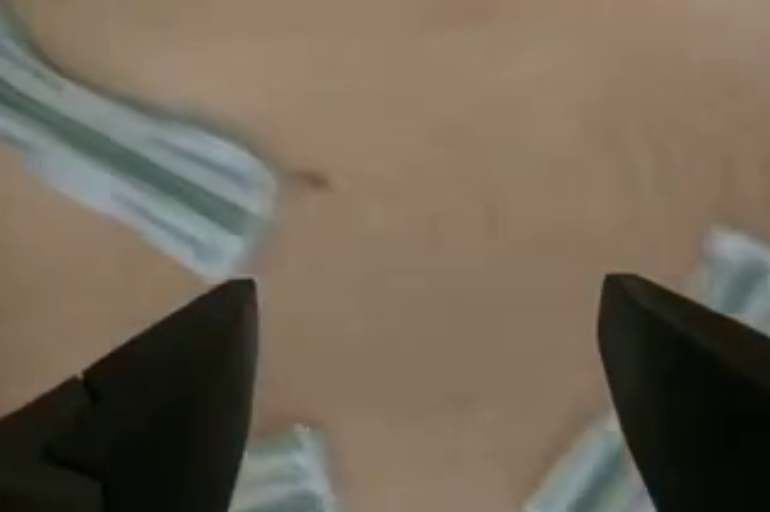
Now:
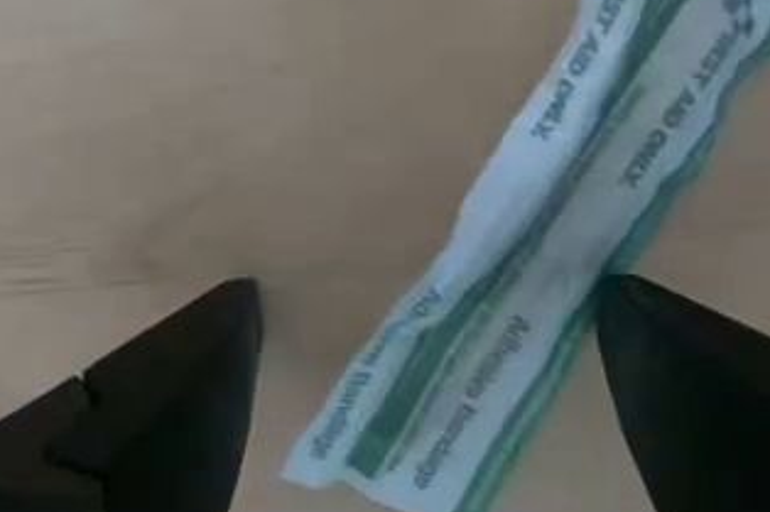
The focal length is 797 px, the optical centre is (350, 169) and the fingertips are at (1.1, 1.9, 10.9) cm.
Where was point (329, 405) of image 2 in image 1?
[546, 484]
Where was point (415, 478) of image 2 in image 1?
out of view
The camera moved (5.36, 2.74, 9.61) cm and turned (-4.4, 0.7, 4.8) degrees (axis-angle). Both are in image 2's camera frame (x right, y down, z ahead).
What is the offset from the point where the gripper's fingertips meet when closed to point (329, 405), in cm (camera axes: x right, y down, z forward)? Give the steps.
Match in image 1: (546, 484)
Lens distortion: small
Without the rotation = (546, 484) rotated by (4.4, -0.7, -4.8) degrees = (553, 398)
Disparity in x = 553 - 329 = 224 px
Pixels from centre = 553 - 350 = 203 px
Depth = (focal length * move right - pixels from centre * move ahead) / disparity = (797 * 5.36 - 203 * 9.61) / 224 = (4271.92 - 1950.83) / 224 = 2321.09 / 224 = 10.4 cm
Right of the camera = (x - centre x) * depth / focal length = (329 - 350) * 10.4 / 797 = -0.3 cm
Down from the camera = (y - centre y) * depth / focal length = (405 - 169) * 10.4 / 797 = 3.1 cm
From the fingertips = (right, down, depth) - fingertips = (-0.3, 3.1, 10.4) - (1.1, 1.9, 10.9) = (-1.4, 1.2, -0.5) cm
Is that point where the fingertips would close? yes
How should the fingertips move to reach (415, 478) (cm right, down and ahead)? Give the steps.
Match in image 1: out of view, so can't triangulate
Estimated depth ≈ 11.2 cm
Right of the camera = (x - centre x) * depth / focal length = (415 - 350) * 11.2 / 797 = 0.9 cm
Down from the camera = (y - centre y) * depth / focal length = (478 - 169) * 11.2 / 797 = 4.3 cm
From the fingertips = (right, down, depth) - fingertips = (0.9, 4.3, 11.2) - (1.1, 1.9, 10.9) = (-0.2, 2.4, 0.3) cm
Is that point where the fingertips would close? no
